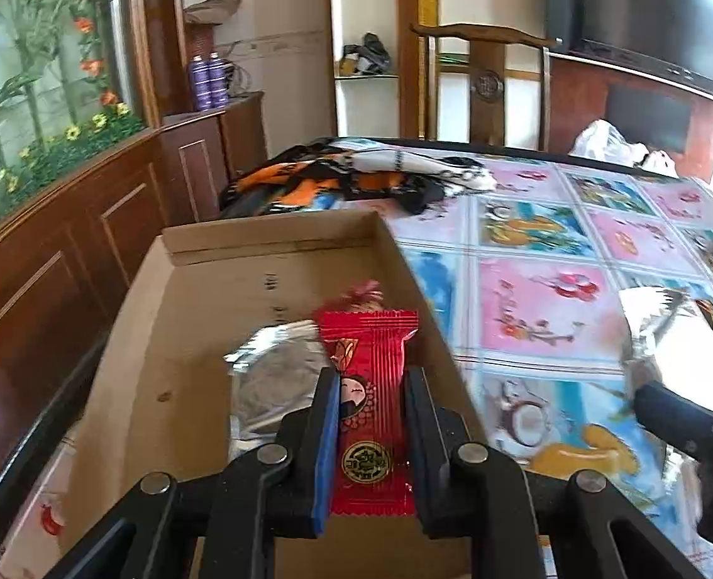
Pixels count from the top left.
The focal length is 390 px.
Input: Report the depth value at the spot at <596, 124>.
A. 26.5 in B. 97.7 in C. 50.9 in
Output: C. 50.9 in
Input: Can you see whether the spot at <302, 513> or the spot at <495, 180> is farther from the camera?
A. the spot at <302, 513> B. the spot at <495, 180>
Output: B. the spot at <495, 180>
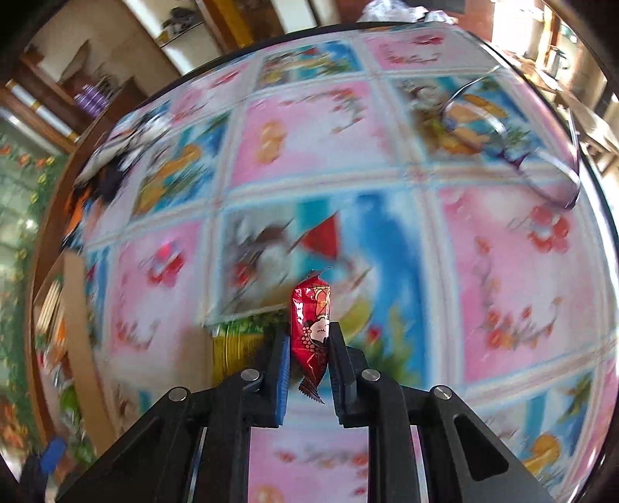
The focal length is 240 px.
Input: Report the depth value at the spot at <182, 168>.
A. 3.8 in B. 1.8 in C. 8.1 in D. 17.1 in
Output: C. 8.1 in
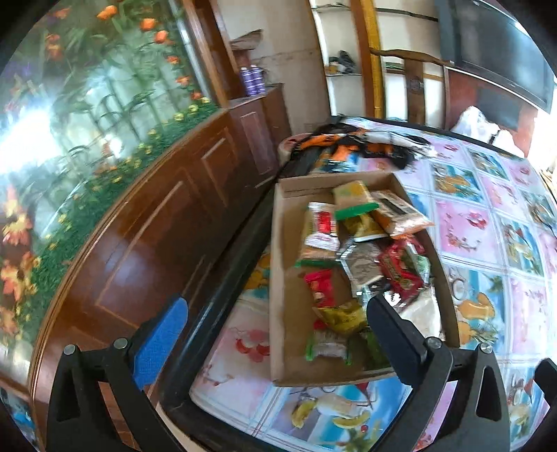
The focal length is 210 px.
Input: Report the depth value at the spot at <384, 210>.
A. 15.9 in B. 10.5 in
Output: B. 10.5 in
